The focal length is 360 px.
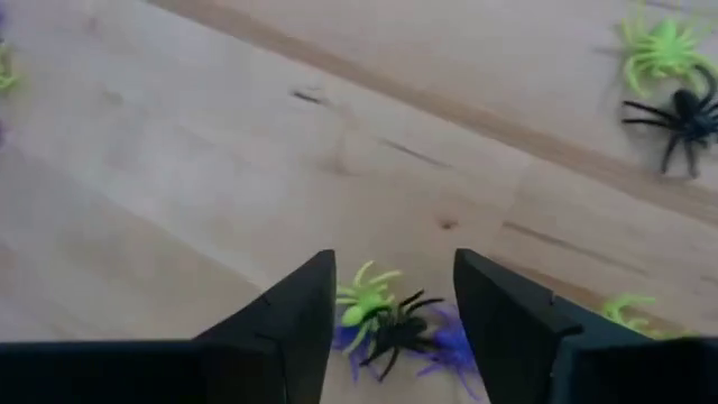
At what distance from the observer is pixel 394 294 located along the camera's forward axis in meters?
0.134

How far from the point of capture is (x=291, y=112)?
0.480 feet

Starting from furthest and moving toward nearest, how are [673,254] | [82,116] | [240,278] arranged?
[82,116] → [240,278] → [673,254]

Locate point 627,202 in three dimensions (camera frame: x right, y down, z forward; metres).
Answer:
(0.085, 0.000, 0.117)

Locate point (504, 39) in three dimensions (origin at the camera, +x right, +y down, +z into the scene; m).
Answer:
(0.049, -0.058, 0.129)

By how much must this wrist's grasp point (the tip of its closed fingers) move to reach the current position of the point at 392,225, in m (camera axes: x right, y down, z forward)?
(-0.001, -0.010, 0.026)

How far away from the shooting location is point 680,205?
0.114 metres

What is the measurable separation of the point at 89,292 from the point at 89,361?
168 millimetres

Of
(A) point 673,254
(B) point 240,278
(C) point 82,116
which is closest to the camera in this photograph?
(A) point 673,254

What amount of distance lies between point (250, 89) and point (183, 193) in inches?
2.11

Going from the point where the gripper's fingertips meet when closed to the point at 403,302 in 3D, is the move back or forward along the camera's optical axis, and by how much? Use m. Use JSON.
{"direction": "forward", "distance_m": 0.023}

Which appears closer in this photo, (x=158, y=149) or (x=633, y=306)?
(x=633, y=306)

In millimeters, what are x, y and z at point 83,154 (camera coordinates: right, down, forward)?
(-134, -23, 170)

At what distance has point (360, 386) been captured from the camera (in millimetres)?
135

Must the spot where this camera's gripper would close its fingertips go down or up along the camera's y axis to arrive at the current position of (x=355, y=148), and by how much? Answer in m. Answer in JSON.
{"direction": "up", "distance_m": 0.039}

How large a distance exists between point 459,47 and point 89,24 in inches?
6.88

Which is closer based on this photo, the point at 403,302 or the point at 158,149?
the point at 403,302

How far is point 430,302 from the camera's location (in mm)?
131

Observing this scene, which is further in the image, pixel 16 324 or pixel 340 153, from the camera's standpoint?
pixel 16 324

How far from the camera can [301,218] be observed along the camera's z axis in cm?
14.3

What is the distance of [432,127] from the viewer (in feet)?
0.437

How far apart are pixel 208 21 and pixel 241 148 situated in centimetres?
6.0

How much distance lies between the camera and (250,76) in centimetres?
15.2

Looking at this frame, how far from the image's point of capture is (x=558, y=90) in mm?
124

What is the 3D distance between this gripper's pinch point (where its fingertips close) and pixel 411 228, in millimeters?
27

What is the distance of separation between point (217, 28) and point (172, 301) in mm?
119

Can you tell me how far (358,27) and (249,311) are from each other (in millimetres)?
117
